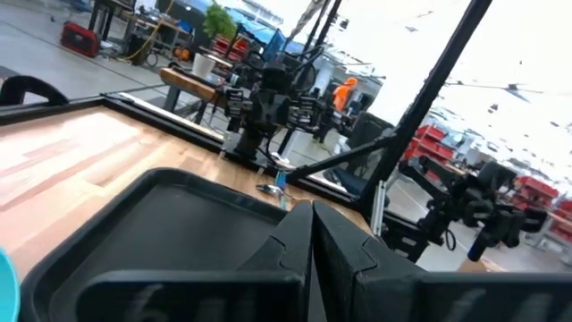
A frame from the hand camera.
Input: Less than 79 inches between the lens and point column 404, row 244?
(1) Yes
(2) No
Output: (1)
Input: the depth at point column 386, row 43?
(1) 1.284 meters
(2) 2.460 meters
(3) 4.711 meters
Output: (3)
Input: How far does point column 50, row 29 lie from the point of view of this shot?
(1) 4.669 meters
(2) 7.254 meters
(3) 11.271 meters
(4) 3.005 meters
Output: (1)
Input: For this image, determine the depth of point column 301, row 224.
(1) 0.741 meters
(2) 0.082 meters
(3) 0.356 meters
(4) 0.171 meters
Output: (2)
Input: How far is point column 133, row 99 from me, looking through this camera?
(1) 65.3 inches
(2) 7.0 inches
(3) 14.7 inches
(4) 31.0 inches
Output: (4)
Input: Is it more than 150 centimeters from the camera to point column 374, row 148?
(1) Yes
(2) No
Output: (2)
